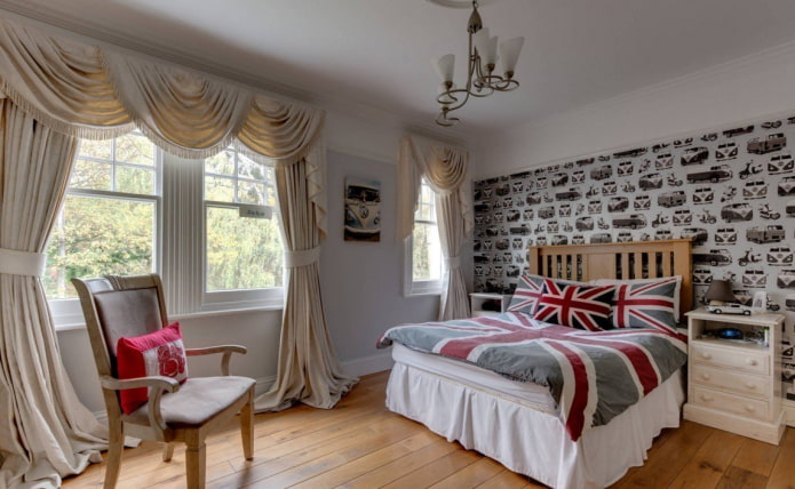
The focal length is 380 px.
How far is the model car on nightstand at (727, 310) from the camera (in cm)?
255.7
